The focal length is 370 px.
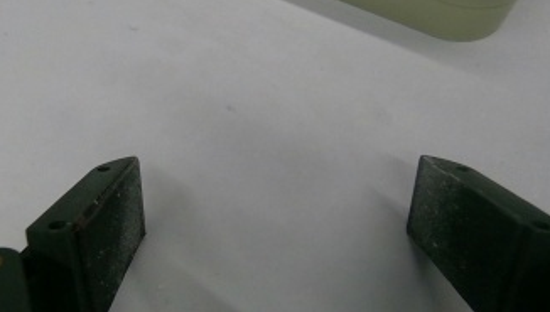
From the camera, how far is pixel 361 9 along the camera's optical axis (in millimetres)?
147

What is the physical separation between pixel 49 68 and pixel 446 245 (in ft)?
0.446

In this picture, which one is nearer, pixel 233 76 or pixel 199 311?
pixel 199 311

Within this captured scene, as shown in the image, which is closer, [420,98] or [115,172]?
[115,172]

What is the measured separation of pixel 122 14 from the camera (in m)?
0.141

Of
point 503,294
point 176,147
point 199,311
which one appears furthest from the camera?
point 176,147

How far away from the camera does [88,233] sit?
0.200 ft

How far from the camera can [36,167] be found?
0.107 m

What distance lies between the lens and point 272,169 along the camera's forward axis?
4.40 inches

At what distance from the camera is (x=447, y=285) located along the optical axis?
9.8 cm

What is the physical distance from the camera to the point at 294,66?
0.132m

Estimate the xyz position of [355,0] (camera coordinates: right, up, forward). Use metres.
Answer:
(0.031, 0.060, 0.146)

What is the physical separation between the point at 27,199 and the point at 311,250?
0.275ft

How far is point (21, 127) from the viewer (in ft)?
0.374

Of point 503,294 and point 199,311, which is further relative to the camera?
point 199,311

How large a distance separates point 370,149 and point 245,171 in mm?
40

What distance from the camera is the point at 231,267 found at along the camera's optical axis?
0.317ft

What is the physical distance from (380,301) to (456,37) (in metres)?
0.100

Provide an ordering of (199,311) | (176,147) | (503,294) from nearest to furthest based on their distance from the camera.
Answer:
(503,294) → (199,311) → (176,147)

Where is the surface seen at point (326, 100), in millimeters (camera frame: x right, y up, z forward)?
(17, 19, 126)

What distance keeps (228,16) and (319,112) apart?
0.056 metres

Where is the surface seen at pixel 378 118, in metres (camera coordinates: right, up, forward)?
(0.033, 0.012, 0.123)

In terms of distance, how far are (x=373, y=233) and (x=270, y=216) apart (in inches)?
1.14
